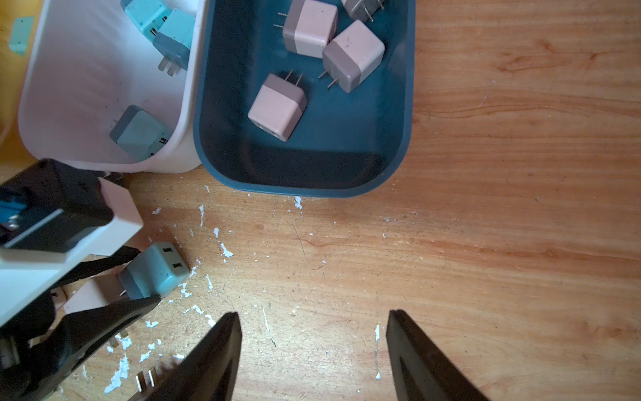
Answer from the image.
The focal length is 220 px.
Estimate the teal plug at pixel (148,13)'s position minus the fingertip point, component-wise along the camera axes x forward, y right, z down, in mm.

(143, -177, -232)

